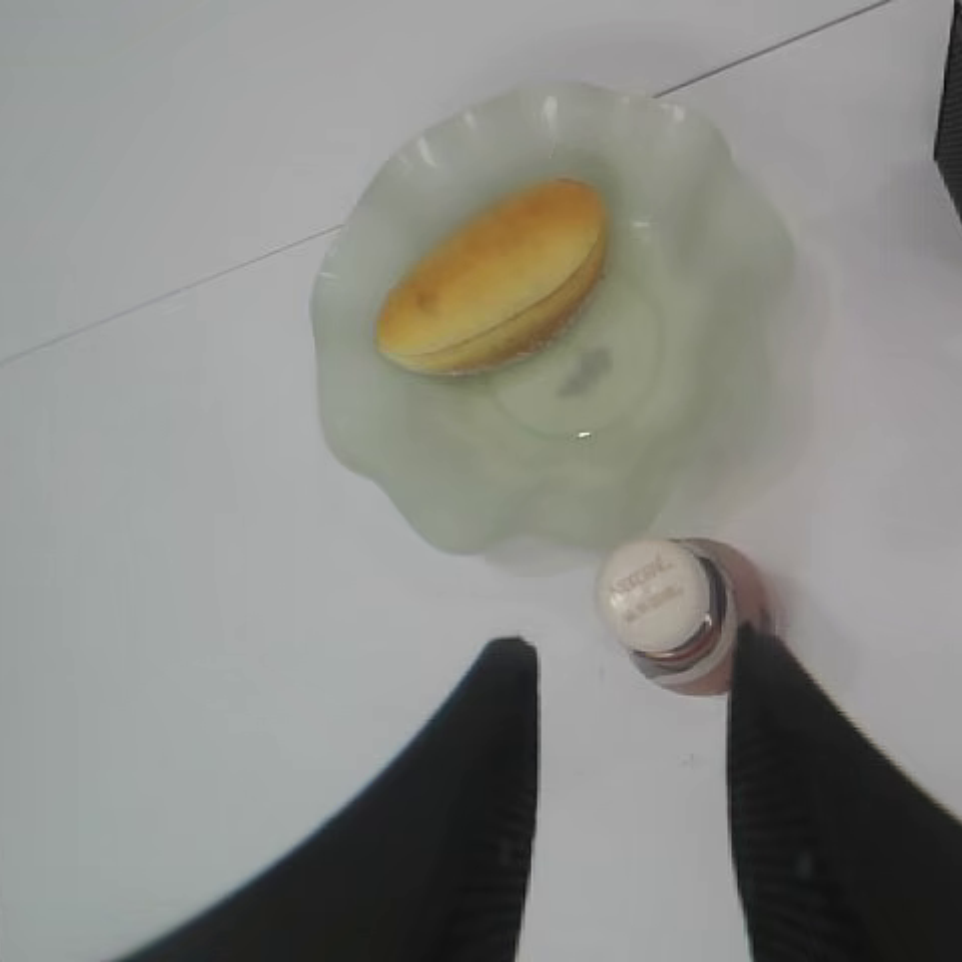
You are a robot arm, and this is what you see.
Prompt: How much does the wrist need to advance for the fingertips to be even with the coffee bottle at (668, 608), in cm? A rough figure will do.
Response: around 14 cm

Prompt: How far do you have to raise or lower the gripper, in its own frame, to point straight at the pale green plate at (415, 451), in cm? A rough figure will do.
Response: down 9 cm

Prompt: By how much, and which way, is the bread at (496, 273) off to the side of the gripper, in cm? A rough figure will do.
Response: left 6 cm

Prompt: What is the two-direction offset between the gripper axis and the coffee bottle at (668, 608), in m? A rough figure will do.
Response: right 0.01 m; down 0.07 m

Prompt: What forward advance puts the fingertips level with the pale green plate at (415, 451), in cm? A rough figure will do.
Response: around 31 cm

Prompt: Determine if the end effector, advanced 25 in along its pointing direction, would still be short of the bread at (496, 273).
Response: no

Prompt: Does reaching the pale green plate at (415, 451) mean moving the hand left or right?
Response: left

